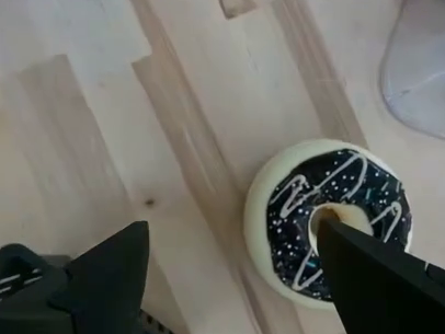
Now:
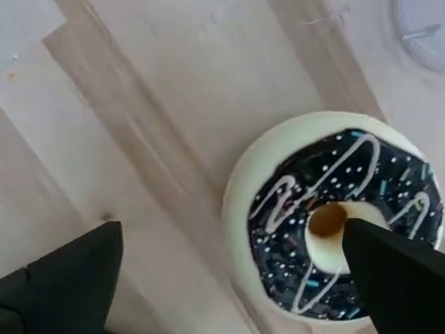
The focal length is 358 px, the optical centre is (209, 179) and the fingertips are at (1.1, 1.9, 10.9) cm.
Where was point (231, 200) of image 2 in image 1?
[254, 193]
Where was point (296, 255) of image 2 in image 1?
[300, 239]
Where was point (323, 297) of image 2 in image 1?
[319, 277]
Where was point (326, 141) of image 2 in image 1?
[330, 155]
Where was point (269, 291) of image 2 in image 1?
[276, 267]
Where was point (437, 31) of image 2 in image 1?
[407, 93]
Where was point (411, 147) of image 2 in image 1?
[389, 170]
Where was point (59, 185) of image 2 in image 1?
[117, 171]
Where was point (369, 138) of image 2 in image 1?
[360, 156]
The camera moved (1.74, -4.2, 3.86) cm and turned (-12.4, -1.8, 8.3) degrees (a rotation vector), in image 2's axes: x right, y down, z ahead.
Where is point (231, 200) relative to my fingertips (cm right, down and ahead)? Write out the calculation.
Same point in image 1: (254, 193)
Lens distortion: small
With the camera's turn undone = (254, 193) rotated by (12.4, 1.8, -8.3) degrees = (262, 107)
Disparity in y = 107 − 200 = -93 px
Pixels from centre = 107 − 179 = -72 px
Depth = (focal length × move down − pixels from centre × move ahead) ÷ disparity = (358 × (-4.2) − (-72) × 3.86) ÷ (-93) = (-1503.6 − (-277.92)) ÷ (-93) = -1225.68 ÷ (-93) = 13.2 cm
Right of the camera = (x − centre x) × depth ÷ focal length = (231 − 209) × 13.2 ÷ 358 = 0.8 cm
Down from the camera = (y − centre y) × depth ÷ focal length = (200 − 179) × 13.2 ÷ 358 = 0.8 cm
Offset = (right, down, depth) − fingertips = (0.8, 0.8, 13.2) − (1.1, 1.9, 10.9) = (-0.3, -1.1, 2.3) cm
If I closed now, would that point be between the fingertips? no
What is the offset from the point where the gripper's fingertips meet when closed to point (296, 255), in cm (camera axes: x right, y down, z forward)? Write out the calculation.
Same point in image 1: (300, 239)
Lens distortion: small
With the camera's turn undone = (300, 239) rotated by (12.4, 1.8, -8.3) degrees = (313, 147)
Disparity in y = 147 − 255 = -108 px
Pixels from centre = 147 − 179 = -32 px
Depth = (focal length × move down − pixels from centre × move ahead) ÷ disparity = (358 × (-4.2) − (-32) × 3.86) ÷ (-108) = (-1503.6 − (-123.52)) ÷ (-108) = -1380.08 ÷ (-108) = 12.8 cm
Right of the camera = (x − centre x) × depth ÷ focal length = (296 − 209) × 12.8 ÷ 358 = 3.1 cm
Down from the camera = (y − centre y) × depth ÷ focal length = (255 − 179) × 12.8 ÷ 358 = 2.7 cm
Offset = (right, down, depth) − fingertips = (3.1, 2.7, 12.8) − (1.1, 1.9, 10.9) = (2.0, 0.8, 1.9) cm
If I closed now, would that point be between the fingertips? maybe
